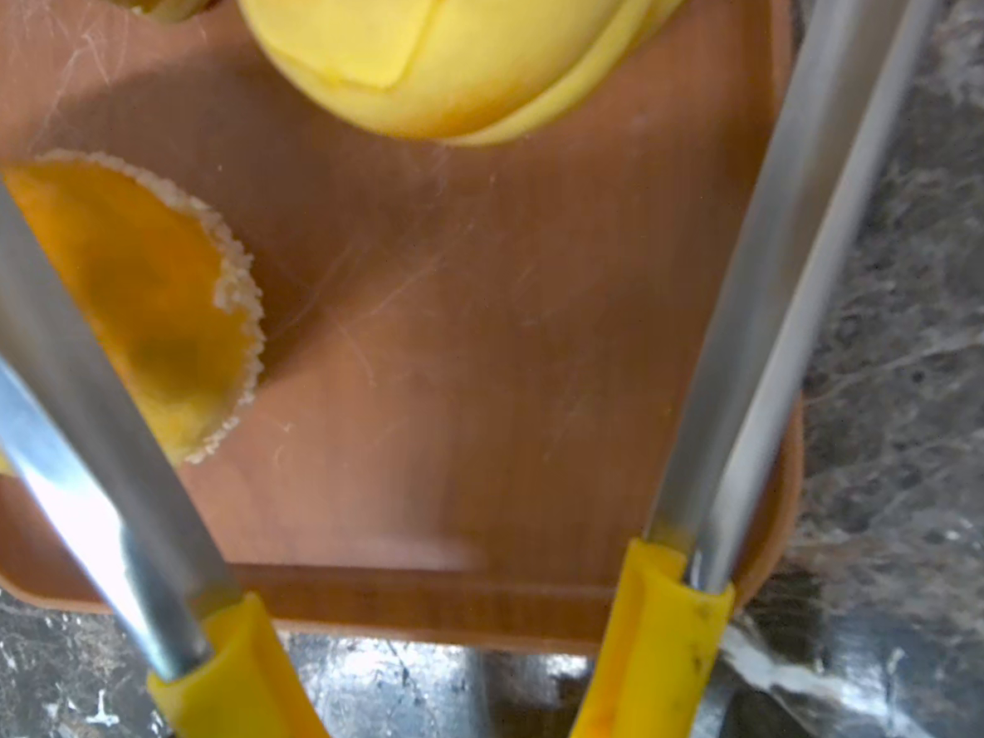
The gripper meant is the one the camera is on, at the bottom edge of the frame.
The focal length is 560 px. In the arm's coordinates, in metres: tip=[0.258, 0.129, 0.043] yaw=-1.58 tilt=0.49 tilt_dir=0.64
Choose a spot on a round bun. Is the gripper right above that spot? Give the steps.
Round bun: pixel (448, 24)
Spot straight below the gripper: (525, 652)
Gap right in the image ≈ -0.001 m
Gap up in the image ≈ 0.098 m
Image right, in the arm's axes = (cos(yaw), sin(yaw)) = (cos(-1.58), sin(-1.58)) = (-0.009, -1.000)
Image up, in the arm's axes = (-sin(yaw), cos(yaw)) = (1.000, -0.009)
Move = gap right × image right + gap up × image up = -0.001 × (-0.009, -1.000) + 0.098 × (1.000, -0.009) = (0.098, 0.000) m
Target = tip + move = (0.258, 0.129) + (0.098, 0.000) = (0.356, 0.129) m
Length of the move = √(0.098² + 0.000²) = 0.098 m
Lined up (within 0.02 m)? 0.098 ≥ 0.02, so no
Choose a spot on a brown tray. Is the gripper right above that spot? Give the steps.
Brown tray: pixel (469, 344)
Spot straight below the gripper: (525, 652)
Gap right in the image ≈ -0.015 m
Gap up in the image ≈ 0.061 m
Image right, in the arm's axes = (cos(yaw), sin(yaw)) = (cos(-1.58), sin(-1.58)) = (-0.009, -1.000)
Image up, in the arm's axes = (-sin(yaw), cos(yaw)) = (1.000, -0.009)
Move = gap right × image right + gap up × image up = -0.015 × (-0.009, -1.000) + 0.061 × (1.000, -0.009) = (0.061, 0.014) m
Target = tip + move = (0.258, 0.129) + (0.061, 0.014) = (0.319, 0.143) m
Length of the move = √(0.061² + 0.014²) = 0.063 m
Lined up (within 0.02 m)? 0.063 ≥ 0.02, so no
